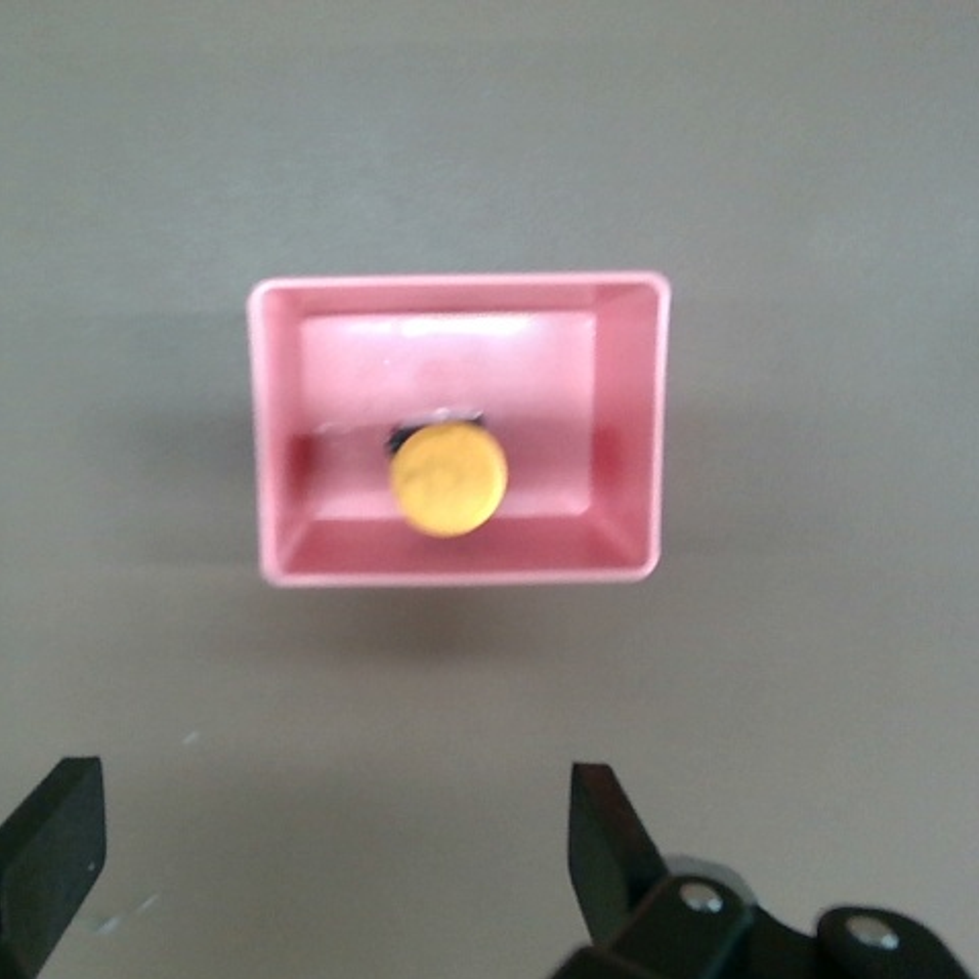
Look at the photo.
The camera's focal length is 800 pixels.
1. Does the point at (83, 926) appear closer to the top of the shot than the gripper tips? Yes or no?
no
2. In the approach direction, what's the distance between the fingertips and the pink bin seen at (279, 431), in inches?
approx. 5.8 in
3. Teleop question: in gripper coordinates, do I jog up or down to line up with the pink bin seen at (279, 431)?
up
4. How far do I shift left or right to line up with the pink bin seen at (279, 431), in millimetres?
left 32 mm
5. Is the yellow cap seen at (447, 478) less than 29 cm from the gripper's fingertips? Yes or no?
yes
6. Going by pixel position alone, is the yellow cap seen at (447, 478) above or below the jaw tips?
above
